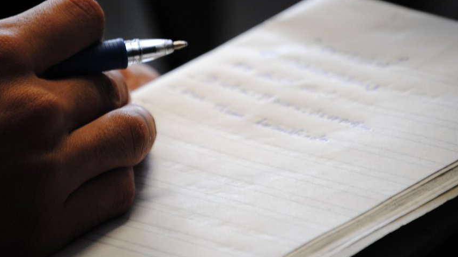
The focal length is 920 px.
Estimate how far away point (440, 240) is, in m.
0.31
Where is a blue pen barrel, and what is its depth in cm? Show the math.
Location: (92, 60)
Opposite edges: (43, 75), (126, 50)
Apparent span = √((126 - 43)² + (75 - 50)²) = 87 px
True span ≈ 3.2 cm
Distance = focal length × true span / apparent span = 920 × 3.2 / 87 = 33.8 cm
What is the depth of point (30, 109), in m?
0.31
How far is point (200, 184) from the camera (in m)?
0.34
